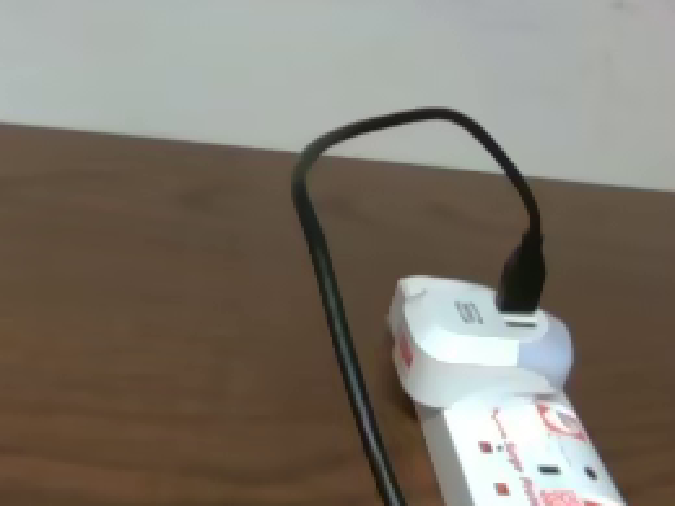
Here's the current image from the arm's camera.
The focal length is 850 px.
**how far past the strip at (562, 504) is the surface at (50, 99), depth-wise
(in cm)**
27.8 cm

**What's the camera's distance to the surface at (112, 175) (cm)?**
53.7 cm

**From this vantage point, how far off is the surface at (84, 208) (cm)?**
48.8 cm

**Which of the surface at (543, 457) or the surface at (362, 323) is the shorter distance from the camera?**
the surface at (543, 457)

